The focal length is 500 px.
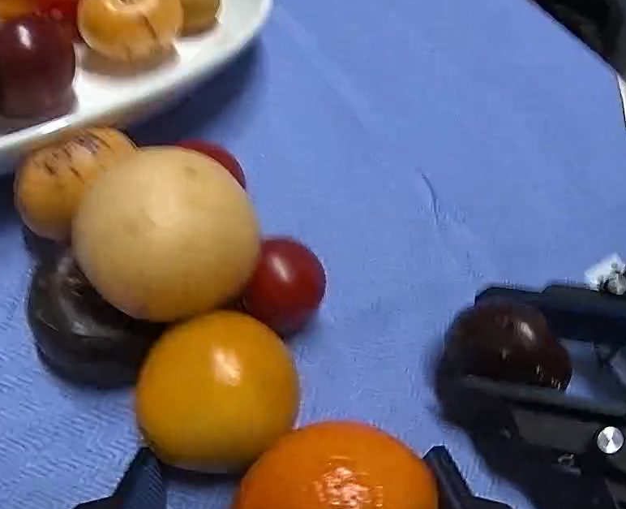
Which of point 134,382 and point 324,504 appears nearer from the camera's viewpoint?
point 324,504

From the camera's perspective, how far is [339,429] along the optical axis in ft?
0.316

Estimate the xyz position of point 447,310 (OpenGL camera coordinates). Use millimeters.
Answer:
(47, -19, -168)

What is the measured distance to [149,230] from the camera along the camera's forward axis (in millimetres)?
100

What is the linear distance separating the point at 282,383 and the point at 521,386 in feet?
0.217

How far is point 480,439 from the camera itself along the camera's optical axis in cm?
14.0

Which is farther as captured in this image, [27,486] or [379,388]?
[379,388]

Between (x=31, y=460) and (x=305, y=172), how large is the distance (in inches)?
5.46

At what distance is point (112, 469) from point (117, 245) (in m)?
0.058

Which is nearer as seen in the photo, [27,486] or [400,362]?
[27,486]

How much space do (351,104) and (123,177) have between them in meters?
0.146

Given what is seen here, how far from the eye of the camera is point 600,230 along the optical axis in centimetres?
22.4

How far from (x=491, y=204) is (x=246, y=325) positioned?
0.142 meters

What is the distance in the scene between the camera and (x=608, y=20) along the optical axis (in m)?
0.916

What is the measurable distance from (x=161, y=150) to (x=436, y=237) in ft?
0.372

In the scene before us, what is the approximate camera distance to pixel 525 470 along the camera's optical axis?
0.446 feet

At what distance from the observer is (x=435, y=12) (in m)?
0.331

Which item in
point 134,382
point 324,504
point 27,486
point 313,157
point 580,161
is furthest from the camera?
point 580,161

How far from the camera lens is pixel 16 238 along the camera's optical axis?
0.144 metres

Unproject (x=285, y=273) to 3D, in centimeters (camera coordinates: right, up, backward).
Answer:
(-0.7, -0.5, -13.3)

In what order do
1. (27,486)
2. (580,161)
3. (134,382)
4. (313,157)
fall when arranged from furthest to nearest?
(580,161)
(313,157)
(134,382)
(27,486)

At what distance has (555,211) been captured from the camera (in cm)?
22.1

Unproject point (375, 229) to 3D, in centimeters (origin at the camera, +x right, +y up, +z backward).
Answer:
(2.3, 0.9, -18.3)
